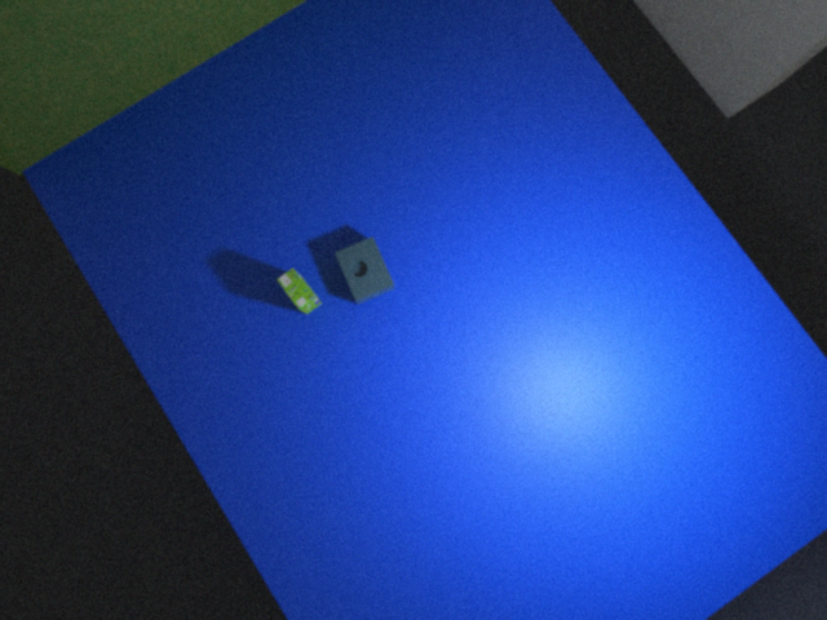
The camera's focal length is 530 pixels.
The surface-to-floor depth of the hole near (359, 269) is 1.2 centimeters.
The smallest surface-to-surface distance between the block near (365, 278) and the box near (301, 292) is 6.3 centimeters.
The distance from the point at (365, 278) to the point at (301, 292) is 12.1 centimeters.
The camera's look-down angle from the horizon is 82 deg.
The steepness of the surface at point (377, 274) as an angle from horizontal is 0 deg.
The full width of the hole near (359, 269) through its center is 3.2 centimeters.
